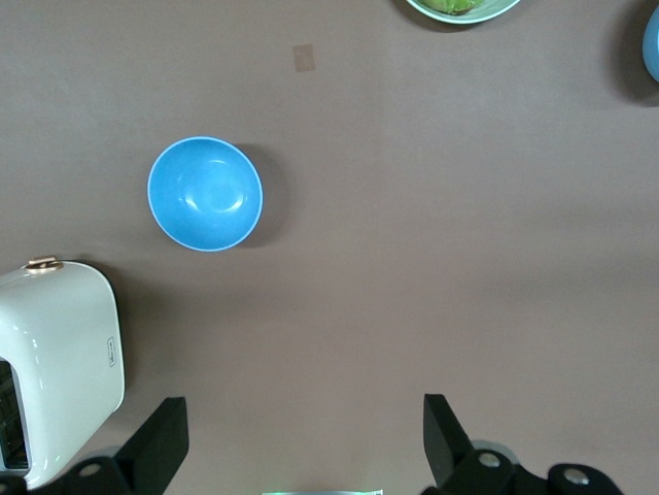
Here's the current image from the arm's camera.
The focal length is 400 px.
Q: Suppose the arm on whichever side of the frame is closer handles the sky-blue bowl at (204, 190). Is that the right-side arm?
A: no
Q: If you cut the picture in two and binned the half with the white toaster, which half, right or left, did you bin?
A: left
Q: Placing a thin print of this photo face up on a lightbox and looking down, which side would the sky-blue bowl at (204, 190) appear on: left or right?
A: left
Q: To slide the white toaster toward the centre of the photo, which side of it should I push, right or left?
A: left
